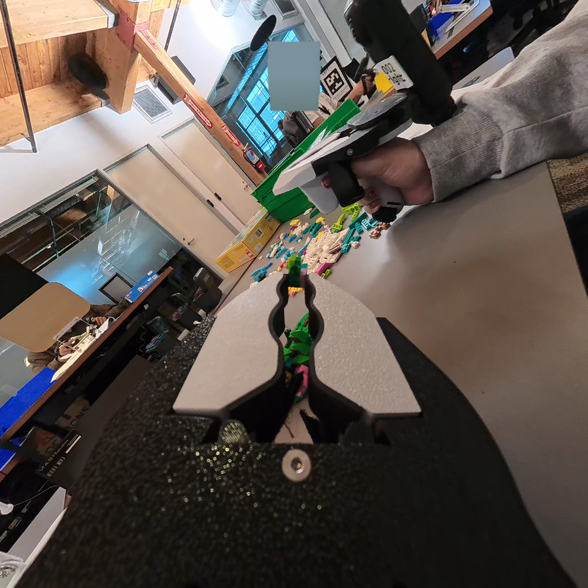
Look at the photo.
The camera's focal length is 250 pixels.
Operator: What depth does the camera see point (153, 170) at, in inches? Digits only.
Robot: 158.9
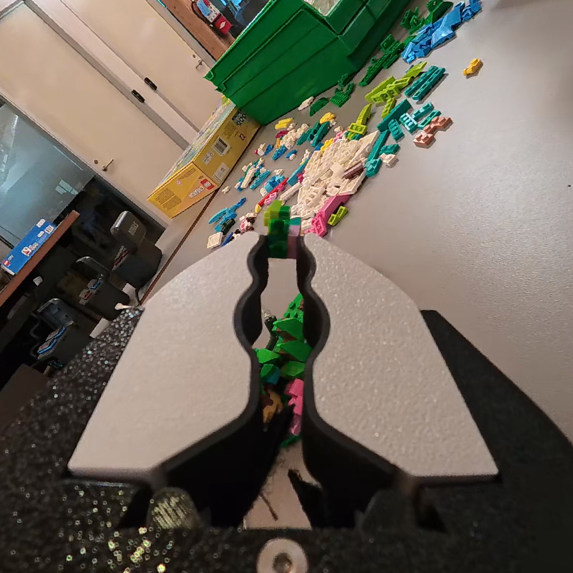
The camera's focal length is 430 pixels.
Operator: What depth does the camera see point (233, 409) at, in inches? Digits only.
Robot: 2.9
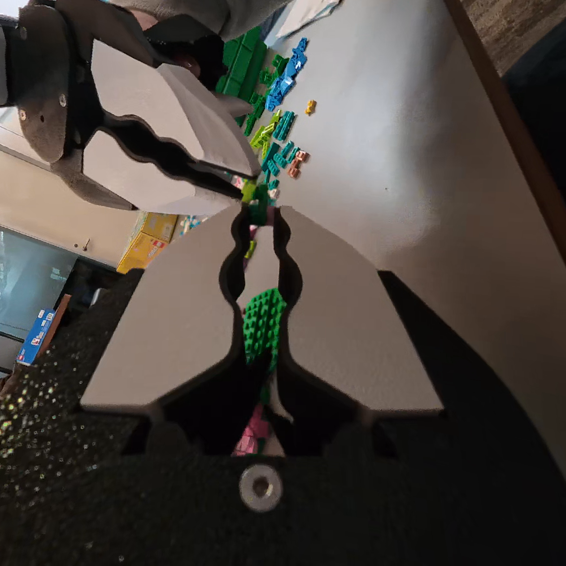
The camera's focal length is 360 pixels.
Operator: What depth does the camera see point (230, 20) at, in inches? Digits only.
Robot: 8.7
